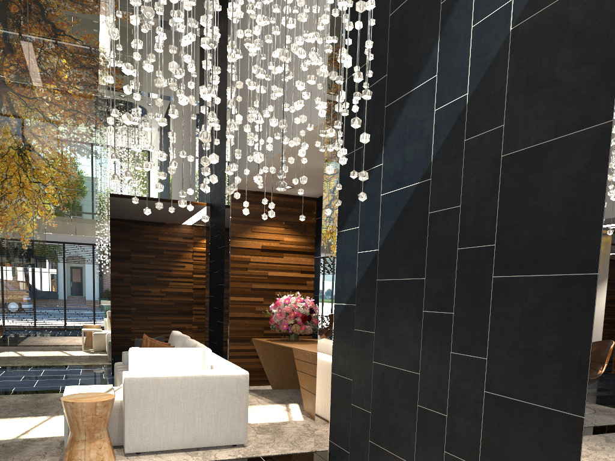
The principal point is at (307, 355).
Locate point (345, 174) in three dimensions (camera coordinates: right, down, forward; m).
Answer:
(0.29, -1.36, 3.91)

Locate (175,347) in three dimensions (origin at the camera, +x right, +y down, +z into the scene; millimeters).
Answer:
(-1514, -87, 5922)

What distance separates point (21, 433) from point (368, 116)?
406cm

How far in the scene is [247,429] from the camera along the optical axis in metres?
4.56

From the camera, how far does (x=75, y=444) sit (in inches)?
154

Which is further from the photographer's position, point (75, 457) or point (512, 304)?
point (75, 457)

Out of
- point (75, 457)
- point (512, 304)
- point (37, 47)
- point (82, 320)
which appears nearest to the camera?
point (512, 304)

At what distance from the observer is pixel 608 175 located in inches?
75.7

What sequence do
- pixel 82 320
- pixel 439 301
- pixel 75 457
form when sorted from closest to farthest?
pixel 439 301, pixel 75 457, pixel 82 320

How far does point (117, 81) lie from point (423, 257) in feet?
19.3

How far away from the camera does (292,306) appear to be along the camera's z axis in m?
6.71

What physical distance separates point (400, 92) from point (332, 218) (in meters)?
1.13

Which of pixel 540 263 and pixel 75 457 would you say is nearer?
pixel 540 263

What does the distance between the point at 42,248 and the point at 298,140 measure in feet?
20.1

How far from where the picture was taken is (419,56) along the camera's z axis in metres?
3.01

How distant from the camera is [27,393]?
6.62 metres

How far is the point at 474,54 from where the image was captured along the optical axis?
2580mm

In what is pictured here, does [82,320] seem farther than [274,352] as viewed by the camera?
Yes

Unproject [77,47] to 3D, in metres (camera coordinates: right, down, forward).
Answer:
(-2.96, -3.96, 6.66)

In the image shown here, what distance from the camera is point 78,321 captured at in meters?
7.89

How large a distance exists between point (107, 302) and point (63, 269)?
77cm

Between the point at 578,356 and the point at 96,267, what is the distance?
7371mm

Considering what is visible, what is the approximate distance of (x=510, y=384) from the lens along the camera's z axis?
93.9 inches
